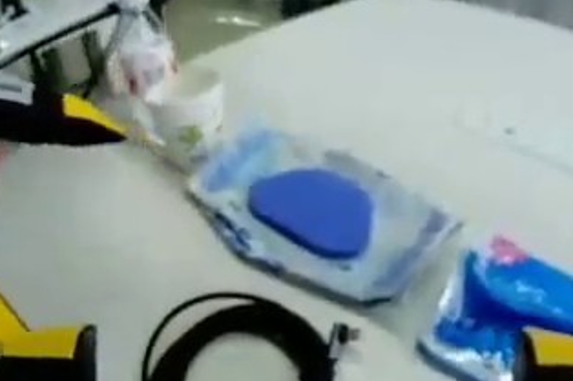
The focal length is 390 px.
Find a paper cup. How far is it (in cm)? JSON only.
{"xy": [185, 110], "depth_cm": 32.5}
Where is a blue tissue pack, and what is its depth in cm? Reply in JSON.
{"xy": [502, 292], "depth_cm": 19.7}
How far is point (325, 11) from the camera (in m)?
0.82
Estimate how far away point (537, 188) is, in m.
0.31
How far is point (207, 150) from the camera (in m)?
0.36
